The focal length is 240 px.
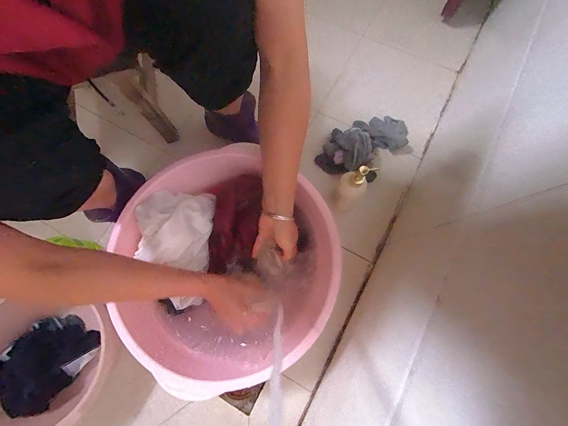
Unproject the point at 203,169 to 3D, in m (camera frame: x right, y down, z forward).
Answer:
(-0.159, -0.086, 0.478)

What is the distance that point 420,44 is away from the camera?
0.743 metres

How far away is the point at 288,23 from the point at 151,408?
70.4 centimetres

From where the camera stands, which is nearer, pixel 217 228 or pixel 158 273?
pixel 158 273

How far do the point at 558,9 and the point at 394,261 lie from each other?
464 mm

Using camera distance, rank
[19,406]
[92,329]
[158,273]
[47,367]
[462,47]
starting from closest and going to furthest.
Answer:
[158,273]
[19,406]
[47,367]
[92,329]
[462,47]

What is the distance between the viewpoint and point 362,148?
22.45 inches

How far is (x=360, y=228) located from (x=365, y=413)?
0.377m

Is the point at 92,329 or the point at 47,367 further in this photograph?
the point at 92,329

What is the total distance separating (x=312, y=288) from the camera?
48.2 centimetres

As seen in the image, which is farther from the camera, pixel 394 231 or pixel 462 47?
pixel 462 47

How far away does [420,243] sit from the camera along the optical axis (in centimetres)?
51.3

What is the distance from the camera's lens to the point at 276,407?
497 millimetres

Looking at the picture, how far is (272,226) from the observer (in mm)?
419

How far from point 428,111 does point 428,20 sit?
27.5 centimetres

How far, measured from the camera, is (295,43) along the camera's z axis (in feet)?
0.918

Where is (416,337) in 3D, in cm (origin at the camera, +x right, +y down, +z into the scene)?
(15.3, 14.3, 27.9)

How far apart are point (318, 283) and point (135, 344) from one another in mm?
323

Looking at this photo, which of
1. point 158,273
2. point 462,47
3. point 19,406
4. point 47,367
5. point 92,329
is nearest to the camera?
point 158,273

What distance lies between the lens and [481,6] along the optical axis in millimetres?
723

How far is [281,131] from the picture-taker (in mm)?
344

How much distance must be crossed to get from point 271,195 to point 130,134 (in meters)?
0.423

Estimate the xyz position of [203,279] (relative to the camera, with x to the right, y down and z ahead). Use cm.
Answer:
(-13.2, 10.9, 39.8)
